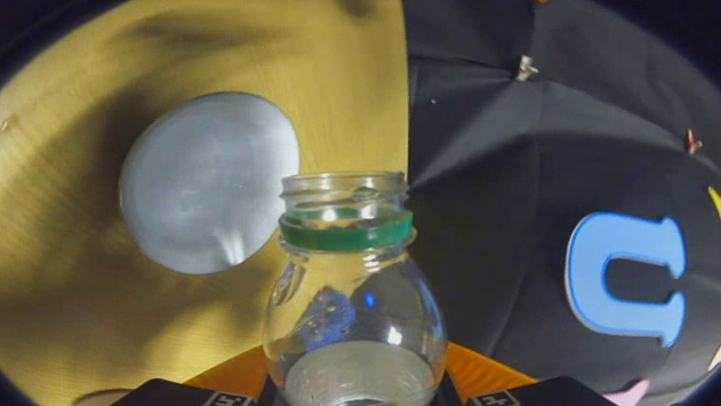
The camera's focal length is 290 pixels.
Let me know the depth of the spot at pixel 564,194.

~52 centimetres

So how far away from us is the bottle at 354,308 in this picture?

~8 centimetres

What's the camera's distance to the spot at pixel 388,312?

~8 centimetres

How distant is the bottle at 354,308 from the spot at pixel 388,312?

~1 centimetre

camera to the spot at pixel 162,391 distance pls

~6 centimetres

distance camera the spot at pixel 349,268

~8 centimetres

